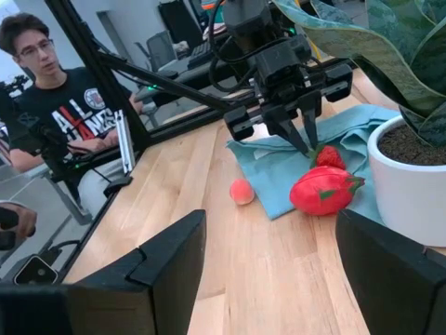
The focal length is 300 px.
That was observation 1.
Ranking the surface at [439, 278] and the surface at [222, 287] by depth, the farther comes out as the surface at [222, 287].
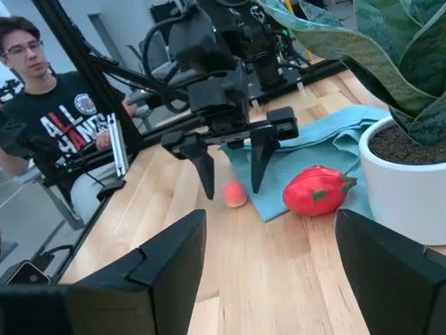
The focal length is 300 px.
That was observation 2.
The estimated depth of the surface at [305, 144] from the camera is 415 millimeters.
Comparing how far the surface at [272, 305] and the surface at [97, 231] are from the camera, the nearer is the surface at [272, 305].
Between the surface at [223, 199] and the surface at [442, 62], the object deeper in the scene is the surface at [223, 199].
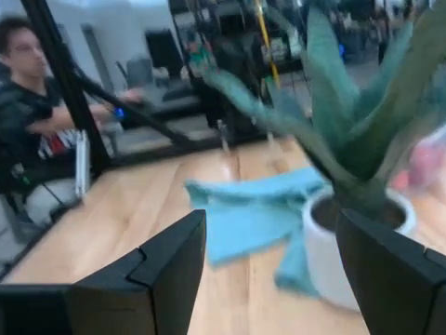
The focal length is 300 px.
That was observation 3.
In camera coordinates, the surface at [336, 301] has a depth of 259 millimeters.
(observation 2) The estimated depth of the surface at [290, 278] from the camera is 263 millimeters.
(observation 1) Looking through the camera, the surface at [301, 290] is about 249 millimeters away.
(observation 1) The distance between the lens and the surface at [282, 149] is 447 millimeters.
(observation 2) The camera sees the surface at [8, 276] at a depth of 380 millimeters.
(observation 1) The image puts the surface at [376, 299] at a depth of 78 millimeters.
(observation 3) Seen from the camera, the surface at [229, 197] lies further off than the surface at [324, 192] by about 177 millimeters.
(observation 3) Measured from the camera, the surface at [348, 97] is 230 millimeters away.
